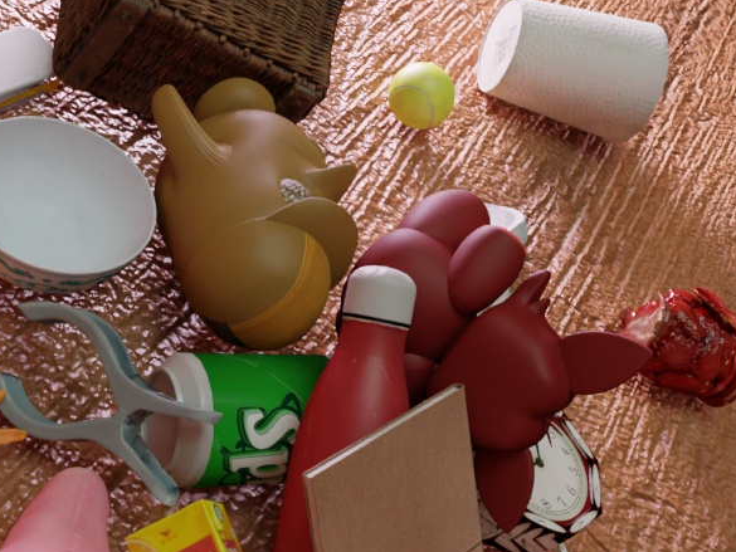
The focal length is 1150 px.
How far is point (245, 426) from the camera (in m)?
0.735
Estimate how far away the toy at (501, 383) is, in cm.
78.3
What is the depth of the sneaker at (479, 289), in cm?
97.4
